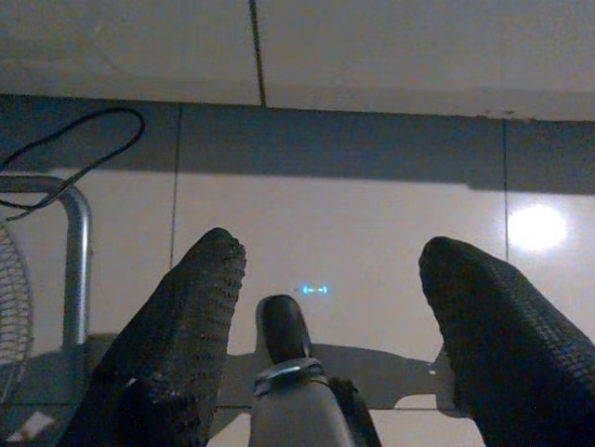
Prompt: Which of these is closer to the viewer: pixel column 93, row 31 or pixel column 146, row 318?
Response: Pixel column 146, row 318 is the nearer one.

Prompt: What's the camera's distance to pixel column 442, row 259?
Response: Looks like 3.6 inches.

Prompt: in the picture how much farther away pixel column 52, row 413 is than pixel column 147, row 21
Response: Roughly 8.0 inches.

